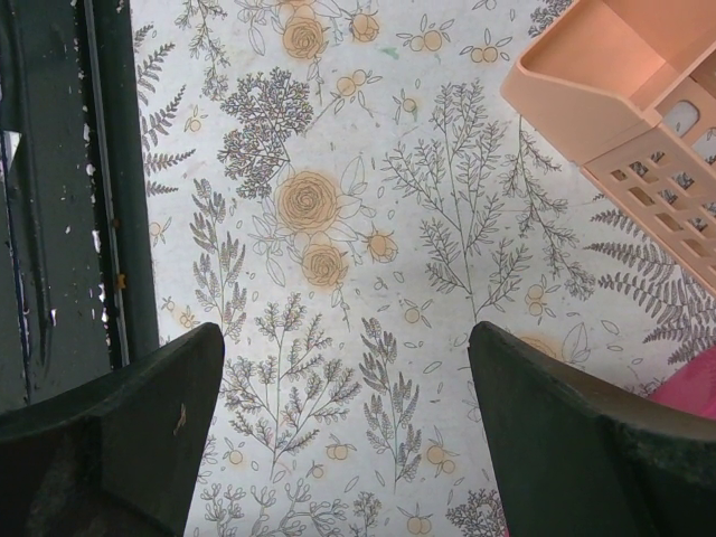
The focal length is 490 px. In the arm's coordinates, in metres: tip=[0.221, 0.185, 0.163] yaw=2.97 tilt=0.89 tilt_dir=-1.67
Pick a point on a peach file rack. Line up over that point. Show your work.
Peach file rack: at (665, 88)
Spot straight below the gripper: (372, 306)
Offset right in the picture ≈ 0.134 m
Offset up in the picture ≈ 0.100 m
Picture right, in the arm's axes = (cos(yaw), sin(yaw)) = (cos(2.97), sin(2.97)) = (-0.985, 0.171)
Picture up, in the arm's axes = (-sin(yaw), cos(yaw)) = (-0.171, -0.985)
Move = offset right × picture right + offset up × picture up = 0.134 × (-0.985, 0.171) + 0.100 × (-0.171, -0.985) = (-0.149, -0.076) m
Target = tip + move = (0.221, 0.185) + (-0.149, -0.076) = (0.072, 0.109) m
Length of the move = √((-0.149)² + (-0.076)²) = 0.167 m
Lined up before the move (within 0.02 m)? 0.167 ≥ 0.02, so no
